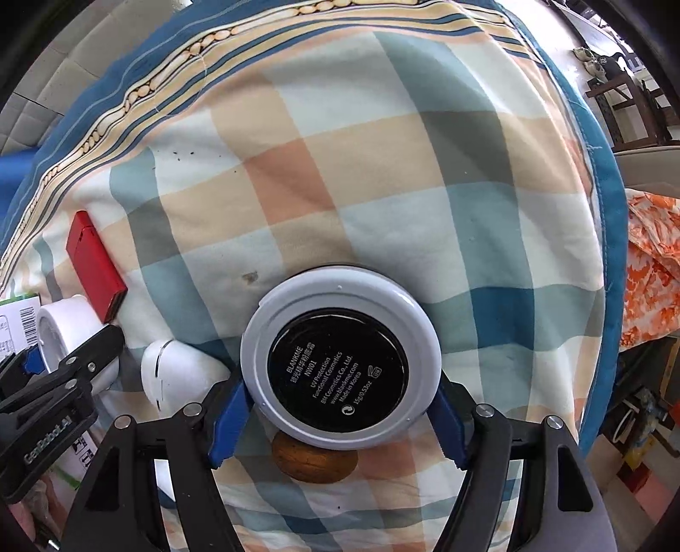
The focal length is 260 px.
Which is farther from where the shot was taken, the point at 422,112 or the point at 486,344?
the point at 486,344

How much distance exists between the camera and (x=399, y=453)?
11.7cm

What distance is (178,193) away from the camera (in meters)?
0.094

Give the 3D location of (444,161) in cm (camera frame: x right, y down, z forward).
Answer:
(3.9, -4.6, 8.1)

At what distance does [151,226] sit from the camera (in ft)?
0.323

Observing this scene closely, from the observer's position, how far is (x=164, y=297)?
4.19 inches

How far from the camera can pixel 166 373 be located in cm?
9.9

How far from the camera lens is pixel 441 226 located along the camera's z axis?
0.090 m

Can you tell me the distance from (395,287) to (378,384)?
0.110 ft

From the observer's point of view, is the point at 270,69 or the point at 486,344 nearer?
the point at 270,69

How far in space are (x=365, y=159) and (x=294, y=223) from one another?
35 mm

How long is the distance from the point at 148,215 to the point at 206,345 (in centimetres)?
6.9

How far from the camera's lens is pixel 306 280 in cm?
8.3

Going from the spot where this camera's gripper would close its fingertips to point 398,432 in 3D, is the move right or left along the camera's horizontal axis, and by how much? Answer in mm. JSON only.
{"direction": "right", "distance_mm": 22}

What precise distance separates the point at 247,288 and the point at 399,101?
0.094 meters

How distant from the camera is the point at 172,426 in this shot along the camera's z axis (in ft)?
0.204

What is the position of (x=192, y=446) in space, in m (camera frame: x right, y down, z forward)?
(-0.042, 0.045, 0.057)

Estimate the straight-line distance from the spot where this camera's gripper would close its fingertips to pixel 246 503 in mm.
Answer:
139

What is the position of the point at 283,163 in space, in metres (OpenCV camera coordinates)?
(-0.020, -0.046, 0.088)

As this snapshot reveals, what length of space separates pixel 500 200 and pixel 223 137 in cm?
11.1

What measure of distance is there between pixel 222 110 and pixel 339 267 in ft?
0.267

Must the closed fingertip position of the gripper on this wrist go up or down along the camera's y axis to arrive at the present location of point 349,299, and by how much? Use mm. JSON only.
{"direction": "up", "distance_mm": 33}

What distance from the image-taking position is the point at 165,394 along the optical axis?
100 millimetres

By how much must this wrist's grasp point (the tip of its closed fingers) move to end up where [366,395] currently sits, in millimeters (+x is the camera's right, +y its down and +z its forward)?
(9, 1, -44)
